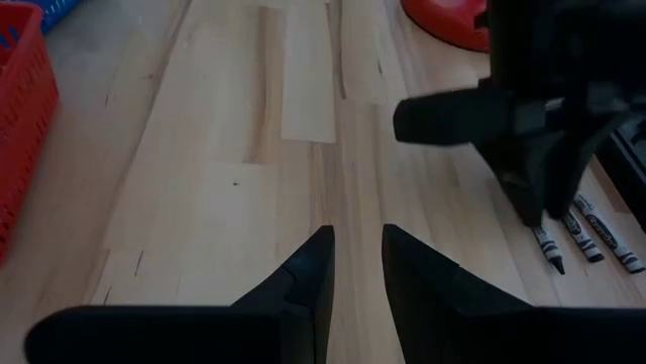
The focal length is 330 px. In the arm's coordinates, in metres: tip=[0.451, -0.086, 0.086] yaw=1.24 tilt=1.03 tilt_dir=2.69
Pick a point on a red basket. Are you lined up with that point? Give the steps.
Red basket: pixel (27, 82)
Where the gripper would land, going straight down: (313, 315)
Error right in the picture ≈ -0.167 m
Error up in the picture ≈ 0.096 m
Picture right, in the arm's axes = (cos(yaw), sin(yaw)) = (cos(1.24), sin(1.24)) = (0.325, 0.946)
Picture up, in the arm's axes = (-sin(yaw), cos(yaw)) = (-0.946, 0.325)
Move = error right × picture right + error up × picture up = -0.167 × (0.325, 0.946) + 0.096 × (-0.946, 0.325) = (-0.145, -0.127) m
New position = tip + move = (0.451, -0.086) + (-0.145, -0.127) = (0.306, -0.213) m
Distance to move = √((-0.145)² + (-0.127)²) = 0.193 m
Lined up (within 0.02 m)? 0.193 ≥ 0.02, so no
